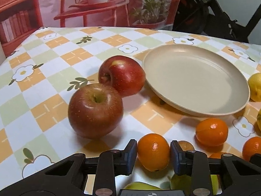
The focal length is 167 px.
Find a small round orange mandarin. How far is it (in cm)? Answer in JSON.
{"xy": [153, 151], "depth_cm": 15.2}
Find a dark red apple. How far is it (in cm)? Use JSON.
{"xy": [95, 110], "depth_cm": 16.5}
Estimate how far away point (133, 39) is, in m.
0.40
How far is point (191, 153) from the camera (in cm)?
11.2
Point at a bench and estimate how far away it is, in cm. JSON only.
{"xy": [45, 92], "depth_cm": 23.8}
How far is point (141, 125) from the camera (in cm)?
22.2
